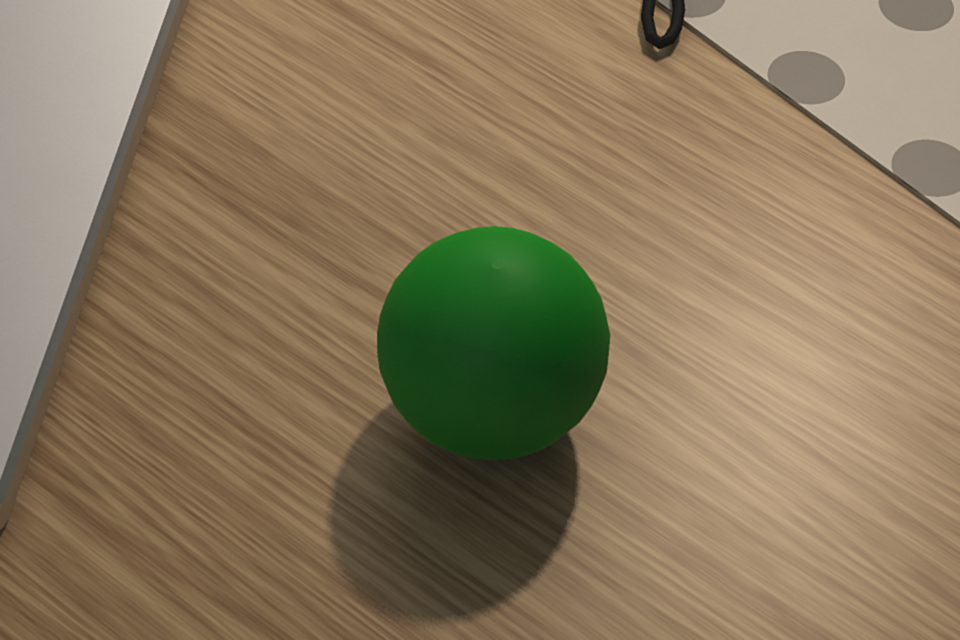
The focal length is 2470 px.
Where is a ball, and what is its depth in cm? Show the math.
Location: (493, 343)
Edge pixels: (493, 226), (493, 459)
Size in the image = 459 - 226 = 233 px
Actual size ~ 5.6 cm
Depth = focal length * actual size / size in the image = 2470 * 5.6 / 233 = 59.4 cm
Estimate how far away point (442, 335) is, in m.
0.57
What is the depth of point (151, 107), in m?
0.69
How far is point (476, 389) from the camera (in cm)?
57.4
